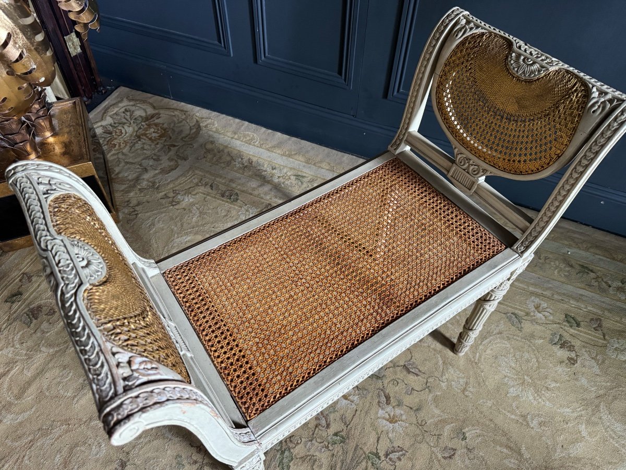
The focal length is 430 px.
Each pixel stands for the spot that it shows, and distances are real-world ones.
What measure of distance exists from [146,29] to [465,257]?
1.68 metres

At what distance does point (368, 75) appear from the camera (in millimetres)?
1628

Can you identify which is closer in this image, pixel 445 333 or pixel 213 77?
pixel 445 333

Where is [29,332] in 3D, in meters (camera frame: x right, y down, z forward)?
(-0.87, 0.30, 1.33)

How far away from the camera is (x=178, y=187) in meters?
1.75

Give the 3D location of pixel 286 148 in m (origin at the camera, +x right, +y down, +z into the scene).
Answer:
(-0.12, -0.38, 1.92)

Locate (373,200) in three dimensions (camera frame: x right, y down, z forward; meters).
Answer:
(0.15, -0.09, 1.08)

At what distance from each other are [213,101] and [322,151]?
0.58m

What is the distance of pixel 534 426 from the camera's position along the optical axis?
3.84ft

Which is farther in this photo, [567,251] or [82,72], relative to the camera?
[82,72]

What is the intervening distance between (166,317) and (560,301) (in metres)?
1.25

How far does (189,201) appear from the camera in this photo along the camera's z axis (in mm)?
1707

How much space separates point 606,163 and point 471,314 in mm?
787

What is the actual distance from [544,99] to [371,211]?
0.43 meters

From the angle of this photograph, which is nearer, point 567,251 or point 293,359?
point 293,359

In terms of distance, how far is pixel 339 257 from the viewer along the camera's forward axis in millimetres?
977

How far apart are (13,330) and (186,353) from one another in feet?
2.93

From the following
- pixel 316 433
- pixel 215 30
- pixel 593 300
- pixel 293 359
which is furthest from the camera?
pixel 215 30

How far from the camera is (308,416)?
78 cm

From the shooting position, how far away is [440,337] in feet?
4.42

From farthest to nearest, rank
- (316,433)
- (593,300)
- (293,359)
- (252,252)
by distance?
(593,300) > (316,433) > (252,252) > (293,359)

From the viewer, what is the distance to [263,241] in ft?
3.26

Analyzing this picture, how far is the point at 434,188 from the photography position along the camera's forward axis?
1.11 meters
